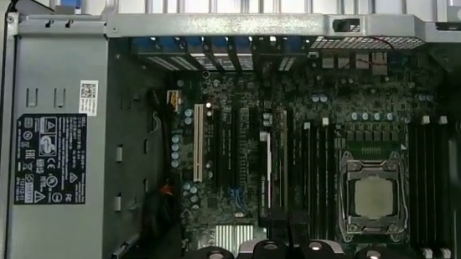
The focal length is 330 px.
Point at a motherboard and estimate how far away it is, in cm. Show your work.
Pixel: (312, 138)
Edges: (172, 161), (412, 149)
Span in the image = sqrt((412 - 172)^2 + (161 - 149)^2) = 240 px
True span: about 27.5 cm
Distance from the camera = focal length * true span / span in the image = 330 * 27.5 / 240 = 37.8 cm
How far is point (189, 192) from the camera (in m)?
0.37
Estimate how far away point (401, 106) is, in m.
0.39
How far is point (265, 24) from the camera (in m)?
0.24
